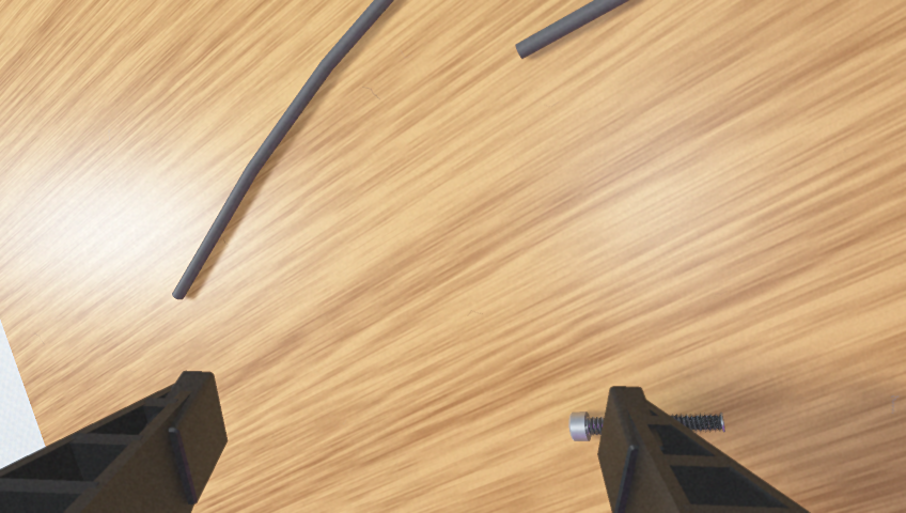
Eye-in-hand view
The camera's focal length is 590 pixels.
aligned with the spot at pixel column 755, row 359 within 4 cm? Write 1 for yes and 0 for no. 0
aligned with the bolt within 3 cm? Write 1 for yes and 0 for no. 0
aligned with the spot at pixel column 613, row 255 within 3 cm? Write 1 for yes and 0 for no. 0
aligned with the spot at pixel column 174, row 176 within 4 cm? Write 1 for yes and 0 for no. 0
